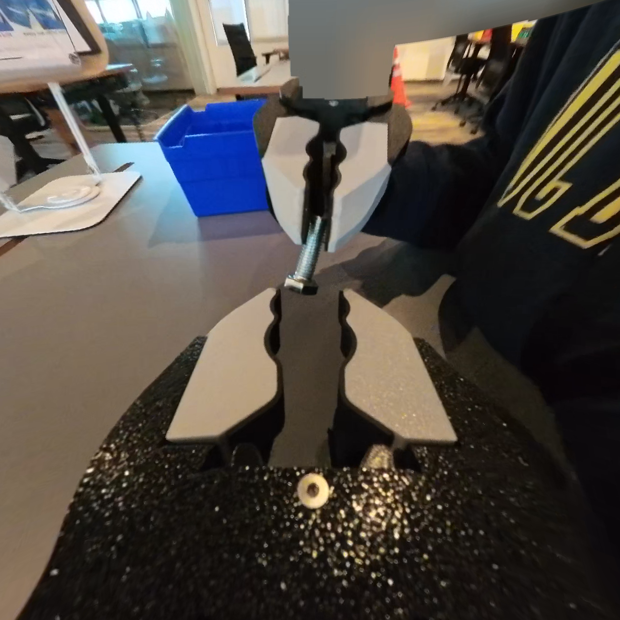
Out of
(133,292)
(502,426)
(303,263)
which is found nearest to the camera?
(502,426)

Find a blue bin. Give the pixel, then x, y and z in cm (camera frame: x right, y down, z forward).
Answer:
(218, 168), at (-11.7, -18.0, 33.0)

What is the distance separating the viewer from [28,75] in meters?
0.335

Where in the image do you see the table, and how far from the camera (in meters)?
[100, 302], 0.266 meters

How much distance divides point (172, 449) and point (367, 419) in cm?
4.7

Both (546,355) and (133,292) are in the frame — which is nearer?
(546,355)

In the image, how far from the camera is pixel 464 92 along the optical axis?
372.9 centimetres

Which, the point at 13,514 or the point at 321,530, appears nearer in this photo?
the point at 321,530

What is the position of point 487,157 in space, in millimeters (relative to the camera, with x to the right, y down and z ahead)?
(183, -157, 269)

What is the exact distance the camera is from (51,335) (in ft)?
0.776

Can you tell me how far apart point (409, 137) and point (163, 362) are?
0.759ft

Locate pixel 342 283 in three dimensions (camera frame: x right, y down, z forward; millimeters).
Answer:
(33, -27, 271)

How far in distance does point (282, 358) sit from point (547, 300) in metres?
0.174

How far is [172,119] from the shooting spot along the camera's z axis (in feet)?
1.201

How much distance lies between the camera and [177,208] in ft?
1.335

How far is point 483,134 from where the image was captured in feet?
0.945

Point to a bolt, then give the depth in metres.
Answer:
(307,256), 0.120 metres

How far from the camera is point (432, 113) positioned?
3.730 meters

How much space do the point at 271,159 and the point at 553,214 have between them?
0.160 metres

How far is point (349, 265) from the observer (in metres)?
0.293
